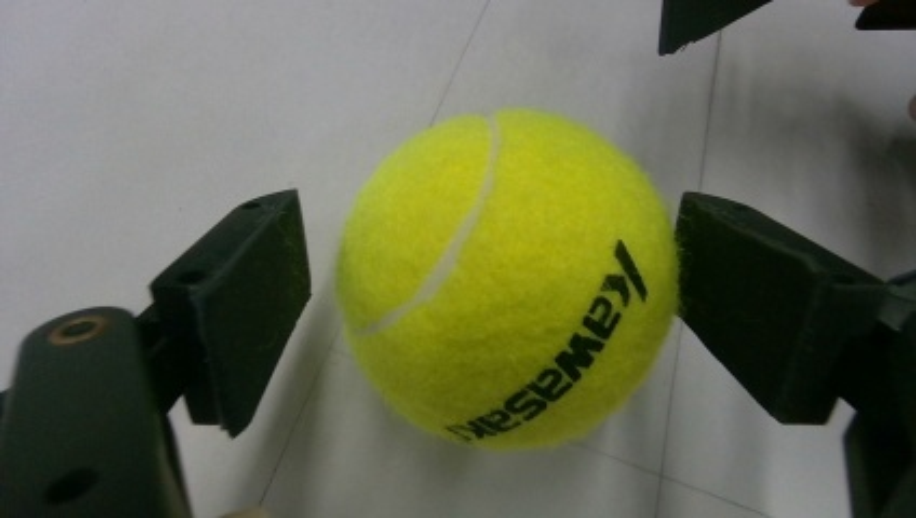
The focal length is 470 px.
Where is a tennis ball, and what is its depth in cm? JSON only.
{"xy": [506, 257], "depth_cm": 6.5}
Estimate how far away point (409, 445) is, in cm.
11.2
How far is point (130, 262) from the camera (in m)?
0.115
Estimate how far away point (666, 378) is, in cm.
13.3
